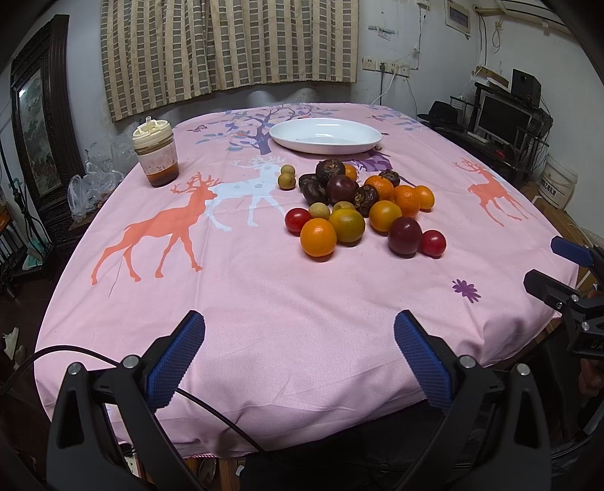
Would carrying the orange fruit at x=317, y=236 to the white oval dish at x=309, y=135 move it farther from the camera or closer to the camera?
farther
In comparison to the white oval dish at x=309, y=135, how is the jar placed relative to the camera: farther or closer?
closer
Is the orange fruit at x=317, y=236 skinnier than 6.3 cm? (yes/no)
yes
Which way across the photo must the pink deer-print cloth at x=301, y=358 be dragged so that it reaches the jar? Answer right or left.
left
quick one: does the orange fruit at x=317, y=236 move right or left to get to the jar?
left
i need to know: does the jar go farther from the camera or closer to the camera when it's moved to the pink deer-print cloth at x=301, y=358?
closer
